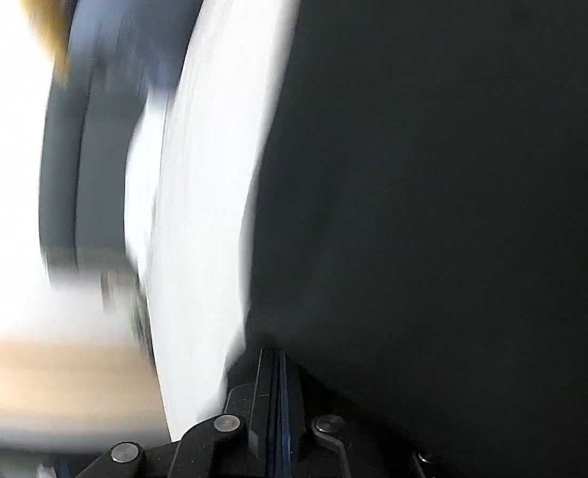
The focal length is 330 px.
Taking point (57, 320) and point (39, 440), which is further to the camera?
point (57, 320)

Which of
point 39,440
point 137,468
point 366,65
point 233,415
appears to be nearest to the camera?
point 137,468

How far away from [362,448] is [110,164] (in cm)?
179.8

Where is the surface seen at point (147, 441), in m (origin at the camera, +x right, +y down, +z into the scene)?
(-0.841, 1.124, 1.493)

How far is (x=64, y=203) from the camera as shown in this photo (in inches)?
57.65

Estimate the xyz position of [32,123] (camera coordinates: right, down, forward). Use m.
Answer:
(-1.436, -0.712, 1.354)

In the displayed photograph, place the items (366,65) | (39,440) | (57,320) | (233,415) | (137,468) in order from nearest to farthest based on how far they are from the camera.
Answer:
(137,468) → (233,415) → (366,65) → (39,440) → (57,320)

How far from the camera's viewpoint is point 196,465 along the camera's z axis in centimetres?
5.8

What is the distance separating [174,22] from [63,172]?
1.235 m

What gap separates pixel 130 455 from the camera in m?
0.058

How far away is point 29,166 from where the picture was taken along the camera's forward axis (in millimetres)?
1420

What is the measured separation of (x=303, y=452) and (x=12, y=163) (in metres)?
2.129

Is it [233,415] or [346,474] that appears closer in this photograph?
[346,474]

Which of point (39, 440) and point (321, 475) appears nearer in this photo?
point (321, 475)

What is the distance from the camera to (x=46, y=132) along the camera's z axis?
1296 millimetres

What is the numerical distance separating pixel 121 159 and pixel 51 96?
1.805ft

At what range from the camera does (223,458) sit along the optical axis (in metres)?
0.065

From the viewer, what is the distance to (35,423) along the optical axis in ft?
4.081

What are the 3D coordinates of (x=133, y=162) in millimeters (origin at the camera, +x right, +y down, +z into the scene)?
(-740, -378, 1395)

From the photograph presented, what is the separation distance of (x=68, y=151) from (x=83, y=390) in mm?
1467

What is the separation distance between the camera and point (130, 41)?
1.932 feet

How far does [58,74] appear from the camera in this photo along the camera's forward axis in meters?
0.706
